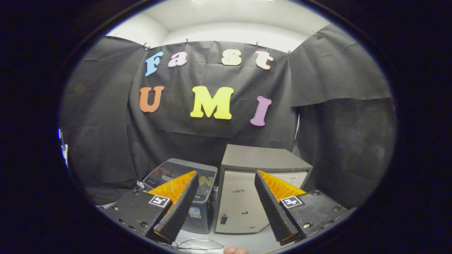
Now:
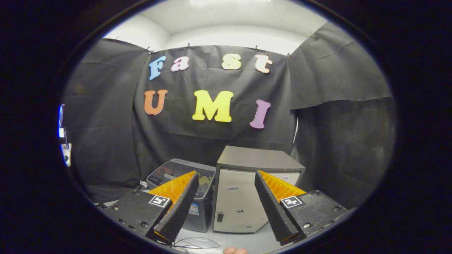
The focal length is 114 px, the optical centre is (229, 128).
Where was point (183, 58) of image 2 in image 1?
[180, 53]
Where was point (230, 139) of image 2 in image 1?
[230, 137]
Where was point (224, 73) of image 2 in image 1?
[224, 69]
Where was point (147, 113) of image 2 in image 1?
[143, 110]
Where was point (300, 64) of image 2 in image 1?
[302, 61]
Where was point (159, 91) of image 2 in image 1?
[155, 88]
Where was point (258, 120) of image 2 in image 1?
[259, 117]
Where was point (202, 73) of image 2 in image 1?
[200, 68]
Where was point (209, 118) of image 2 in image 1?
[208, 115]
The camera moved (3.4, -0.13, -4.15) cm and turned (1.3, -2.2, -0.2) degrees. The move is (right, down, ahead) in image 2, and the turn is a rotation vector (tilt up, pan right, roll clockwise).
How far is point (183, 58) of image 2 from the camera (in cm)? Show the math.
In image 1: (180, 53)
Lens distortion: too large to triangulate
Estimated depth ≈ 96.4 cm
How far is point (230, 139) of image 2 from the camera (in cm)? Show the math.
In image 1: (230, 137)
Lens distortion: small
Corrected for the turn = (230, 137) rotated by (-1.3, 2.2, 0.2) degrees = (234, 140)
Parallax in x = 234 - 230 = 4 px, too small to triangulate
Estimated depth ≈ 101.2 cm
